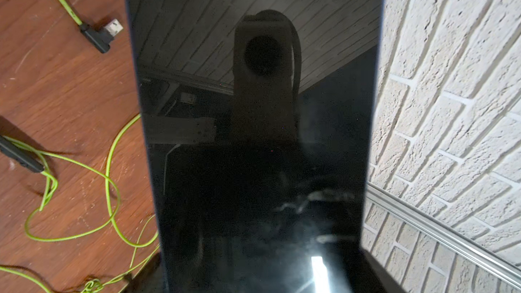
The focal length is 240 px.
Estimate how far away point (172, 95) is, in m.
0.068
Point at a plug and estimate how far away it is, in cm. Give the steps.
Position in the image: (101, 36)
Edges: (90, 42), (110, 21)
Size in the image = sqrt((110 - 90)^2 + (42 - 21)^2) = 29 px
Actual size: about 1.8 cm
Distance = focal length * actual size / size in the image = 240 * 1.8 / 29 = 14.9 cm
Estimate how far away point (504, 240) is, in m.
0.562
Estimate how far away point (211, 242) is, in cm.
7.8
